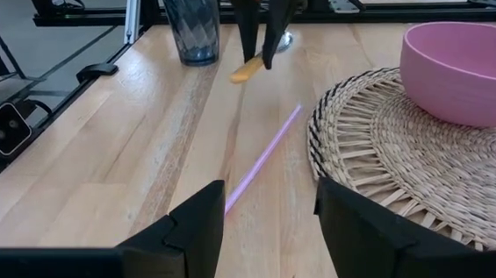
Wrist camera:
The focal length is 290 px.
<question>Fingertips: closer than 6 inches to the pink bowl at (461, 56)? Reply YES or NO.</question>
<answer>NO</answer>
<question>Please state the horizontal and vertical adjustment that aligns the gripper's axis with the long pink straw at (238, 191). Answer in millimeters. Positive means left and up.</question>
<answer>[+13, -75]</answer>
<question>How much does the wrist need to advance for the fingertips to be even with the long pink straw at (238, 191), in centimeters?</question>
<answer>12.5</answer>
